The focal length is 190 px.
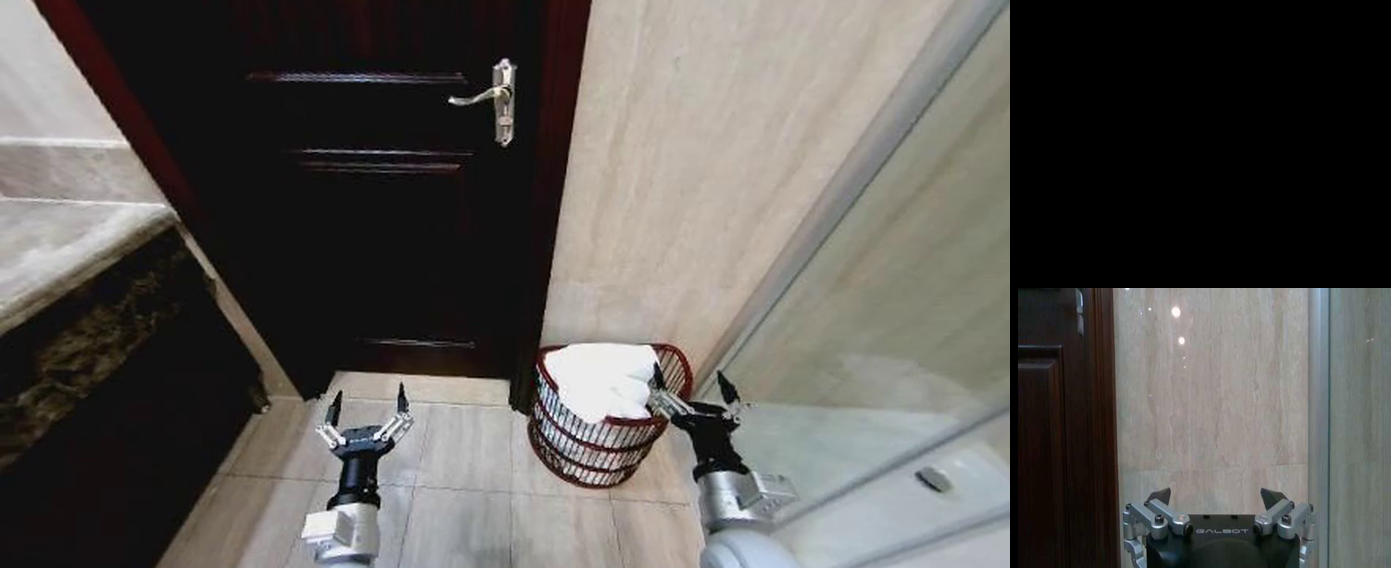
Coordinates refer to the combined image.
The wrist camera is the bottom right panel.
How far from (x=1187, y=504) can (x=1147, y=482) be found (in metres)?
0.112

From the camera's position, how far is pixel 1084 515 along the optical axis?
57.6cm

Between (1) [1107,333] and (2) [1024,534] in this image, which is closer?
(1) [1107,333]

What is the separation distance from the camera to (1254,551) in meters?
0.112

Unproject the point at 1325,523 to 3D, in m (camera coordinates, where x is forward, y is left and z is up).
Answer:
(0.477, -0.301, -0.180)

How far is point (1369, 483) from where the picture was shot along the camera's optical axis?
542mm

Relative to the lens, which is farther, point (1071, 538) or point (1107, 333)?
point (1071, 538)

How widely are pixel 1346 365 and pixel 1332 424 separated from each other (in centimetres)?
13.6

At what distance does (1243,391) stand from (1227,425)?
0.080 meters

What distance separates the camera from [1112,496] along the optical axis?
46.1cm

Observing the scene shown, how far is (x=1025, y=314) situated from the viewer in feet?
1.808

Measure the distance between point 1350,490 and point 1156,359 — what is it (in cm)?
60.4

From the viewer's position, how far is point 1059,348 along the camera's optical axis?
559 millimetres

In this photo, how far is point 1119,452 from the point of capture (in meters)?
0.480

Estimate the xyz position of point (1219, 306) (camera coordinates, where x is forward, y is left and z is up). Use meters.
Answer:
(0.494, -0.032, 0.243)

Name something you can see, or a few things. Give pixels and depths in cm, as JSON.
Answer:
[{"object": "beige wall", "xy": [1210, 404], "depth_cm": 49.6}]

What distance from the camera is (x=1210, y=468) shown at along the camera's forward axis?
0.498 m
